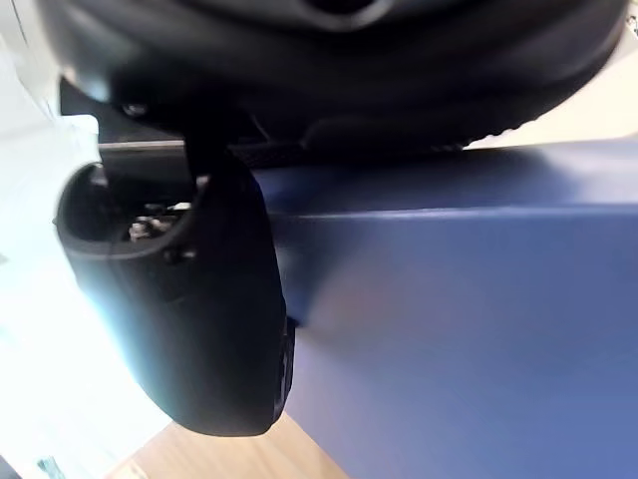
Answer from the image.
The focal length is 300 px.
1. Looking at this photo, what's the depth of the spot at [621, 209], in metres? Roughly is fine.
0.05 m
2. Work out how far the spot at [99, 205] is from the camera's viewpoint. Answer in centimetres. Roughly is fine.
5 cm
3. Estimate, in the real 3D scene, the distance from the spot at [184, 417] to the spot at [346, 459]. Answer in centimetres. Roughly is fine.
13 cm
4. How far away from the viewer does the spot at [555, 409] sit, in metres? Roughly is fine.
0.08 m
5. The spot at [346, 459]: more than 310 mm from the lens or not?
no
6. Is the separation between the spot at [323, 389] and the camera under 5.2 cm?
no
